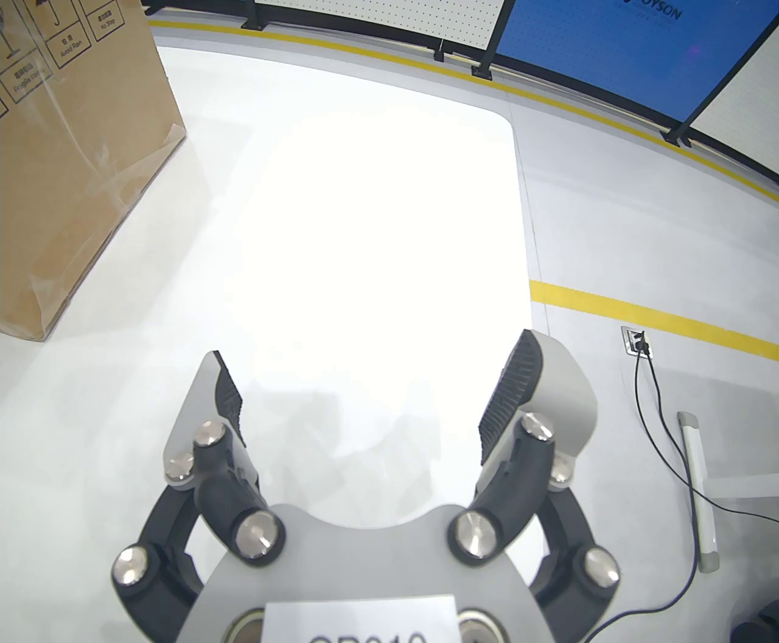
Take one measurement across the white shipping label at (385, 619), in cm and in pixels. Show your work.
Physical size: about 3.1 cm
Edges: (264, 619), (456, 619)
Apparent size = 456 - 264 = 192 px
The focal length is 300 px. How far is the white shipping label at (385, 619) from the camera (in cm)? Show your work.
Depth = focal length * physical size / apparent size = 300 * 3.1 / 192 = 4.8 cm
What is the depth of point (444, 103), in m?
0.368
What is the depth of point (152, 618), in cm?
5.4
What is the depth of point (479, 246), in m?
0.268
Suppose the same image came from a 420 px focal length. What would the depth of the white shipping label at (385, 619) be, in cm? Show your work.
Depth = focal length * physical size / apparent size = 420 * 3.1 / 192 = 6.8 cm
